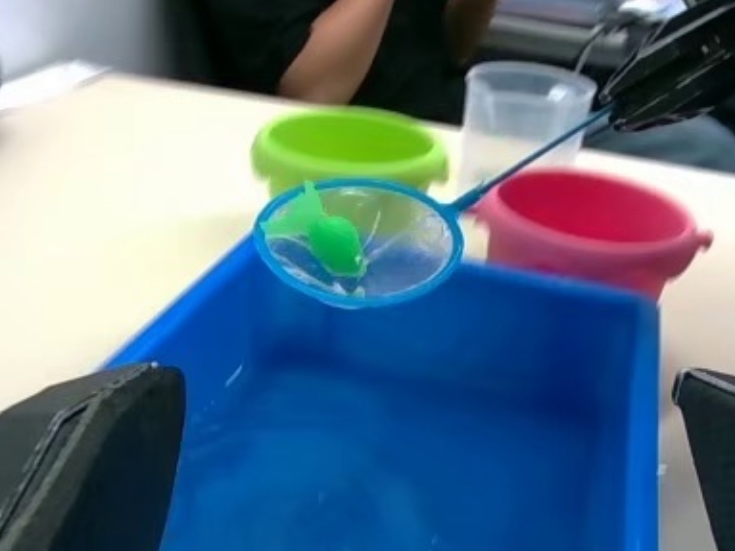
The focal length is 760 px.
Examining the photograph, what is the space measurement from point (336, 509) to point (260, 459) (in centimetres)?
4.1

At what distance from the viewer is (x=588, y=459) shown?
1.028 feet

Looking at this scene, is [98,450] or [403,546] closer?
[98,450]

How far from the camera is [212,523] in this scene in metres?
0.28

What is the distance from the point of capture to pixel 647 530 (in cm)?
19.9

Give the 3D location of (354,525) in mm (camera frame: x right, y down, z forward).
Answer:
(-5, 95, 279)

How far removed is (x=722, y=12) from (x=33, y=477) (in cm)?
30.0

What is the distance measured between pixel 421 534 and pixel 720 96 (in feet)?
0.68

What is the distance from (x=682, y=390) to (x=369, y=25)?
88.4cm

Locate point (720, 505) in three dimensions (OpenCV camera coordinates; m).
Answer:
(0.042, 0.028, 0.086)

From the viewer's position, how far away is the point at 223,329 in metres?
0.33

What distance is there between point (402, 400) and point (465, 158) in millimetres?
253

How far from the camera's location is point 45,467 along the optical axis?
0.07m

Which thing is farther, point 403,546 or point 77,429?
point 403,546

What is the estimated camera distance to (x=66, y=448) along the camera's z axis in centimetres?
6.8

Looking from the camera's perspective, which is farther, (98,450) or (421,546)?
(421,546)

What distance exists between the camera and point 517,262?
1.233 ft

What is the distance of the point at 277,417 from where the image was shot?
329 mm

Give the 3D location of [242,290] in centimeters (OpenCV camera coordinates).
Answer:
(-5.5, 0.8, 33.4)

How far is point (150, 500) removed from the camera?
0.08 meters
